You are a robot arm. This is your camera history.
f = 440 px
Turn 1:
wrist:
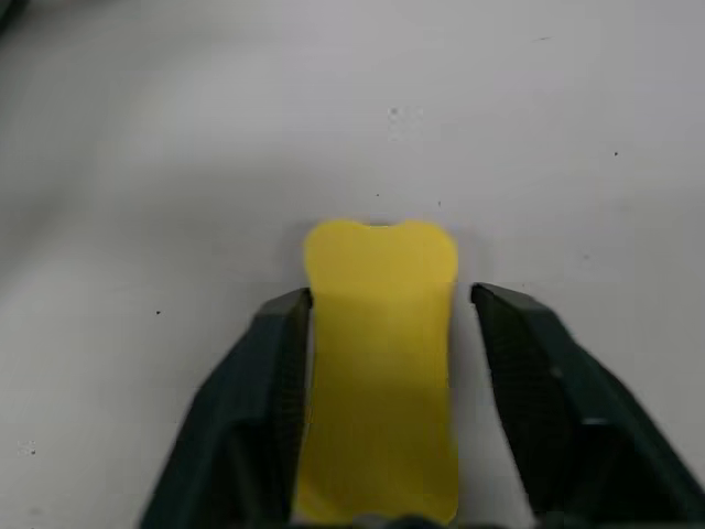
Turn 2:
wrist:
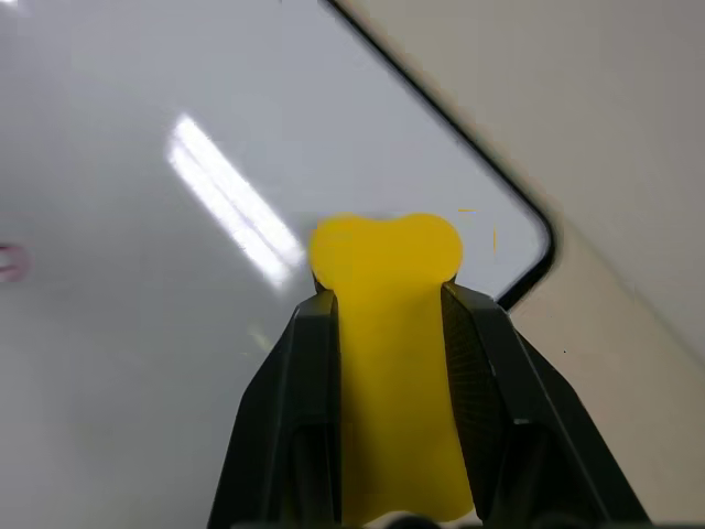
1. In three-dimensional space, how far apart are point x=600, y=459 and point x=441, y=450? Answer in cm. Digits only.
3.4
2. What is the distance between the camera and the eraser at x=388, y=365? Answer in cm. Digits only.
9.6
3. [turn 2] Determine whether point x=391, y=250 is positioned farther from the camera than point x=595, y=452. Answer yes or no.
Yes.
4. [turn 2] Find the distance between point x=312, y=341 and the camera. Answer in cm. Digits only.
7.7
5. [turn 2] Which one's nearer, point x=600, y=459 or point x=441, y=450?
point x=600, y=459
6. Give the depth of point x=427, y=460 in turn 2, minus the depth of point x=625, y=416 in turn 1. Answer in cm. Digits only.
2.3
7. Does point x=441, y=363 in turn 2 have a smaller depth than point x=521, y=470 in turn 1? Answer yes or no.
No.
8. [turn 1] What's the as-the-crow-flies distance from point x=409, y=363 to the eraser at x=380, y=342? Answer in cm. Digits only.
0.8
